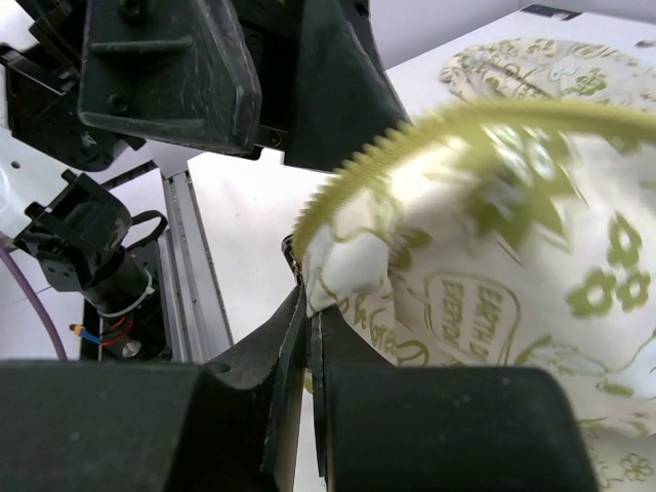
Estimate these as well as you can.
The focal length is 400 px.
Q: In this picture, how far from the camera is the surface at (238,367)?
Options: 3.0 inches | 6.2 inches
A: 3.0 inches
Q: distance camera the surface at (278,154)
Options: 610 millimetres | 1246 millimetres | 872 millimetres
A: 610 millimetres
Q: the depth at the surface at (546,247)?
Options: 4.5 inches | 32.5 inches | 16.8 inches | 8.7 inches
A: 4.5 inches
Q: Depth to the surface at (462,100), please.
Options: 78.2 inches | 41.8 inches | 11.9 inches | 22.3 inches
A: 22.3 inches
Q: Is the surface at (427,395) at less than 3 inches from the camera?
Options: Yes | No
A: Yes
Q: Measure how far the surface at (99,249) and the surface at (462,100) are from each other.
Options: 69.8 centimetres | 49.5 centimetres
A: 49.5 centimetres
